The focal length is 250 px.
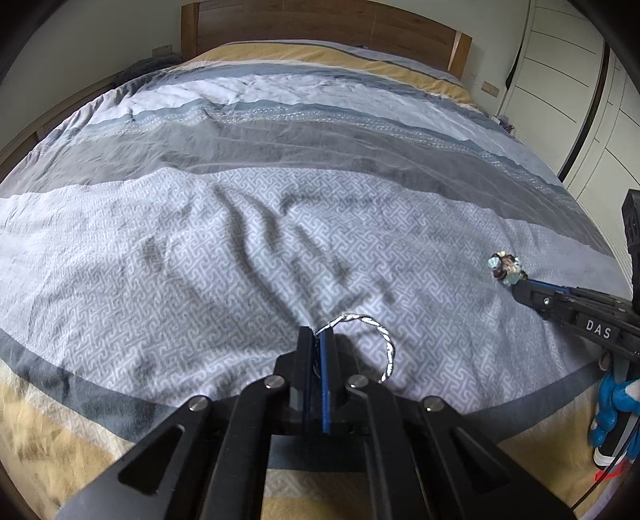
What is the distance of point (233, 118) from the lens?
274mm

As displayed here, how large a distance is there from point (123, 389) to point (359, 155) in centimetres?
25.8

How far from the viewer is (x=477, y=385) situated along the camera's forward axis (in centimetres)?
10.3

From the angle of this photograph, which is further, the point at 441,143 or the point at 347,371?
the point at 441,143

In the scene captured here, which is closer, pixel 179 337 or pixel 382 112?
pixel 179 337

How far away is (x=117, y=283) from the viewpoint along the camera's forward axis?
11.0 centimetres

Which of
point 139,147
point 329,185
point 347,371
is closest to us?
point 347,371

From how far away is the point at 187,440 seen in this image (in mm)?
47

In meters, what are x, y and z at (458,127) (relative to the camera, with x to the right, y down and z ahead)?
(0.331, -0.332, 0.435)

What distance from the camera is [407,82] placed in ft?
2.733

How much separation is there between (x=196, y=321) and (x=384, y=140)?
0.941ft

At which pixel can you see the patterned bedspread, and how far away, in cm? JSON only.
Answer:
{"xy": [199, 260], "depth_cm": 12.7}

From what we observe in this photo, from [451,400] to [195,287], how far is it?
0.144 metres

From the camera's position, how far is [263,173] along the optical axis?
184 millimetres

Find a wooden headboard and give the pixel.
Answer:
[320,24]

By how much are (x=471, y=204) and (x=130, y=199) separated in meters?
0.313

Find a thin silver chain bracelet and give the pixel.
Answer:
(376, 329)

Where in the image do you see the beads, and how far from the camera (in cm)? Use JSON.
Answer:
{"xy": [504, 268], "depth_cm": 15.3}

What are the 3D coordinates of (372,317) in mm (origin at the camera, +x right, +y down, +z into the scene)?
(28, 24, 121)

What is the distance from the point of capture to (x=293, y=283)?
12.7 centimetres

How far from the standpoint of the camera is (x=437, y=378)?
4.10 inches
